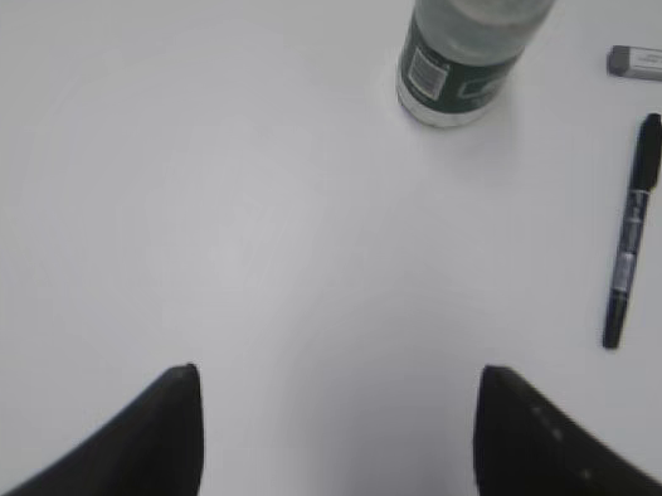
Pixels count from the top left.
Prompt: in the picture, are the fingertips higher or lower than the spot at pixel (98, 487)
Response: higher

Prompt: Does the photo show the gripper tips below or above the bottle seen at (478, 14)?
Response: below

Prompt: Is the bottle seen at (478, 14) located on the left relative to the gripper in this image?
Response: no

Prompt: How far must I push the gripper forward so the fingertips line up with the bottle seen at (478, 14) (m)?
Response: 0.170

